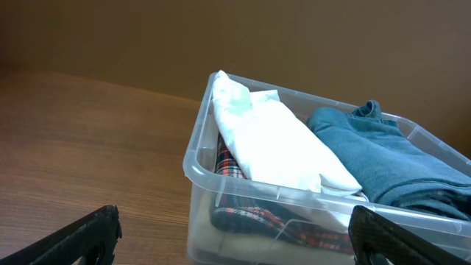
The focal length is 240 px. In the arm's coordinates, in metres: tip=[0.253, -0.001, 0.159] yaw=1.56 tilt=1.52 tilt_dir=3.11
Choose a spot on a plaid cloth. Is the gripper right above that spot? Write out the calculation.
Plaid cloth: pixel (247, 216)
Going straight down, the gripper lands: below the image
Gap right in the image ≈ 0.029 m
Gap up in the image ≈ 0.070 m
Image right, in the arm's axes = (cos(yaw), sin(yaw)) = (cos(1.56), sin(1.56)) = (0.011, 1.000)
Image up, in the arm's axes = (-sin(yaw), cos(yaw)) = (-1.000, 0.011)
Move = gap right × image right + gap up × image up = 0.029 × (0.011, 1.000) + 0.070 × (-1.000, 0.011) = (-0.070, 0.030) m
New position = tip + move = (0.253, -0.001) + (-0.070, 0.030) = (0.183, 0.029) m
Distance to move = √((-0.070)² + 0.030²) = 0.076 m
Lined up (within 0.02 m)? 0.076 ≥ 0.02, so no
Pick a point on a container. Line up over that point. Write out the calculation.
Container: pixel (218, 246)
Going straight down, the gripper lands: below the image
Gap right in the image ≈ 0.016 m
Gap up in the image ≈ 0.076 m
Image right, in the arm's axes = (cos(yaw), sin(yaw)) = (cos(1.56), sin(1.56)) = (0.011, 1.000)
Image up, in the arm's axes = (-sin(yaw), cos(yaw)) = (-1.000, 0.011)
Move = gap right × image right + gap up × image up = 0.016 × (0.011, 1.000) + 0.076 × (-1.000, 0.011) = (-0.076, 0.017) m
New position = tip + move = (0.253, -0.001) + (-0.076, 0.017) = (0.177, 0.016) m
Distance to move = √((-0.076)² + 0.017²) = 0.078 m
Already lined up (within 0.02 m)? 0.078 ≥ 0.02, so no
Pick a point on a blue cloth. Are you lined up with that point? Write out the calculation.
Blue cloth: pixel (408, 180)
Going straight down, the gripper lands: below the image
Gap right in the image ≈ 0.200 m
Gap up in the image ≈ 0.127 m
Image right, in the arm's axes = (cos(yaw), sin(yaw)) = (cos(1.56), sin(1.56)) = (0.011, 1.000)
Image up, in the arm's axes = (-sin(yaw), cos(yaw)) = (-1.000, 0.011)
Move = gap right × image right + gap up × image up = 0.200 × (0.011, 1.000) + 0.127 × (-1.000, 0.011) = (-0.125, 0.201) m
New position = tip + move = (0.253, -0.001) + (-0.125, 0.201) = (0.128, 0.200) m
Distance to move = √((-0.125)² + 0.201²) = 0.237 m
Lined up (within 0.02 m)? 0.237 ≥ 0.02, so no
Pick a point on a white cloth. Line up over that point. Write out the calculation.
White cloth: pixel (283, 157)
Going straight down, the gripper lands: below the image
Gap right in the image ≈ 0.066 m
Gap up in the image ≈ 0.137 m
Image right, in the arm's axes = (cos(yaw), sin(yaw)) = (cos(1.56), sin(1.56)) = (0.011, 1.000)
Image up, in the arm's axes = (-sin(yaw), cos(yaw)) = (-1.000, 0.011)
Move = gap right × image right + gap up × image up = 0.066 × (0.011, 1.000) + 0.137 × (-1.000, 0.011) = (-0.136, 0.068) m
New position = tip + move = (0.253, -0.001) + (-0.136, 0.068) = (0.117, 0.067) m
Distance to move = √((-0.136)² + 0.068²) = 0.152 m
Already lined up (within 0.02 m)? 0.152 ≥ 0.02, so no
